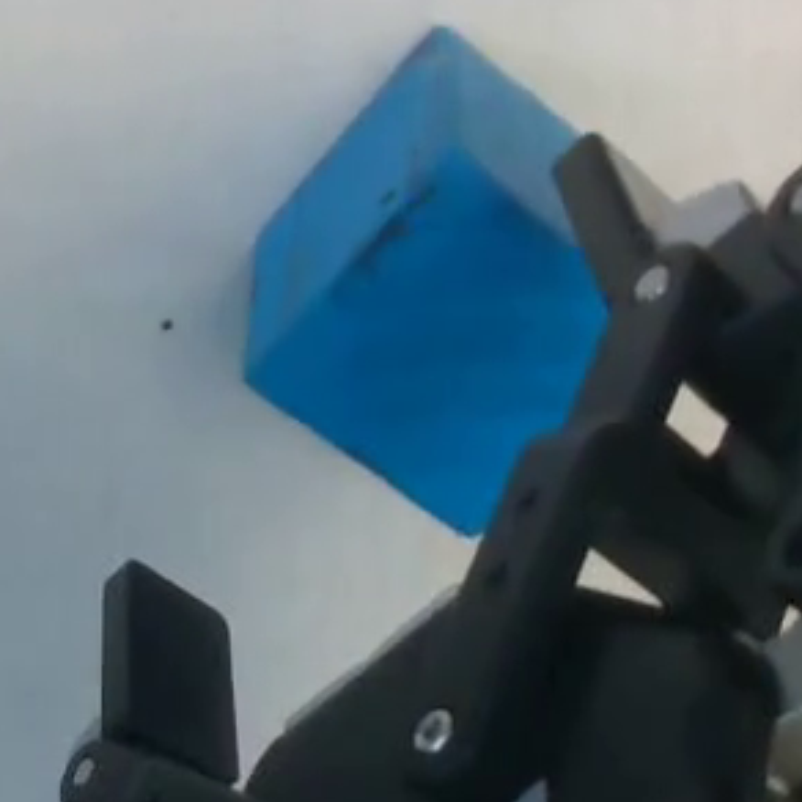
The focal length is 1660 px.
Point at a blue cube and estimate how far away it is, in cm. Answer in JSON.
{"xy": [427, 322], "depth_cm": 25.3}
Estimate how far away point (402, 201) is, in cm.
24.2
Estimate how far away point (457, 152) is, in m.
0.238
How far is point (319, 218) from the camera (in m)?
0.273
